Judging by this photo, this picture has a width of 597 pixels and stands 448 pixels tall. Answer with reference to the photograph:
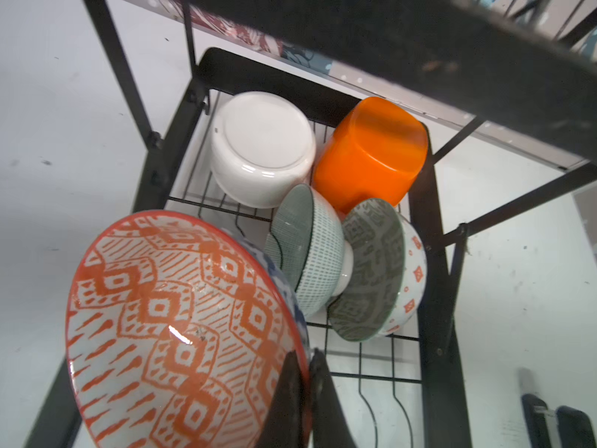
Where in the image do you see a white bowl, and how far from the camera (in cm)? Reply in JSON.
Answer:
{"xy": [262, 148], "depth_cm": 23.3}

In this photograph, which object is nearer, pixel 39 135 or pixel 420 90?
pixel 420 90

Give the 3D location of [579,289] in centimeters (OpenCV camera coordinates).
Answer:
(44.0, 9.5, 38.3)

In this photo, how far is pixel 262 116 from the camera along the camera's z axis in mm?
245

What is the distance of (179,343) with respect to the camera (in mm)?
144

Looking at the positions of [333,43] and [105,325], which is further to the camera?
[105,325]

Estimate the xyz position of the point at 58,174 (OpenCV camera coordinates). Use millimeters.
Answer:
(-236, -46, 253)

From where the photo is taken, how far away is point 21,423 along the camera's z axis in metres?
0.19

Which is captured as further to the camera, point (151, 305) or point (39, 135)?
point (39, 135)

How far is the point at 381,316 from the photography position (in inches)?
7.05

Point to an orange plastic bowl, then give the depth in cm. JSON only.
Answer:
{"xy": [371, 155], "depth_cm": 23.0}

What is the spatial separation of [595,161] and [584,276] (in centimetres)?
50.8

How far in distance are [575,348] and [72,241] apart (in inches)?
24.22

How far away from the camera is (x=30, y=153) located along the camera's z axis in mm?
254

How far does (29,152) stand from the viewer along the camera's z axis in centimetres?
25.4

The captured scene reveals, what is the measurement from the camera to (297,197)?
22.2 centimetres

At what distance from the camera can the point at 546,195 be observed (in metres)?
0.17

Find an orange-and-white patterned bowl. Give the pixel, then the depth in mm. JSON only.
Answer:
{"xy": [180, 322], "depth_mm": 145}

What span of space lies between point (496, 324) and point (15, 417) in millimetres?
478

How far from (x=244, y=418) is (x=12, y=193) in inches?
11.26
